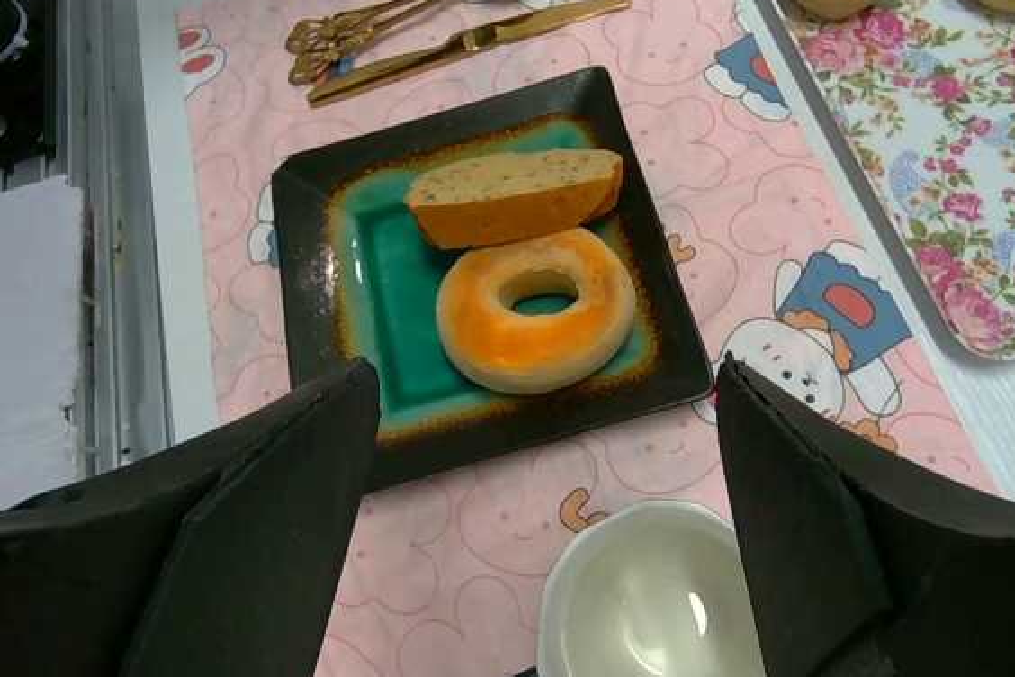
> Before the grasp: does the plate located at (362, 274) fit within a 50cm grip aperture?
Yep
> What's the overall length of the slice? In centimetres, please.
Judging from the image, the slice is about 10.2cm long.
> So how far away from us is the plate located at (362, 274) in this picture? In centimetres, please.
From the lens, the plate located at (362, 274) is about 39.5cm away.
> Depth reading at the floral tray? In centimetres, please.
The camera is separated from the floral tray by 38.7cm.
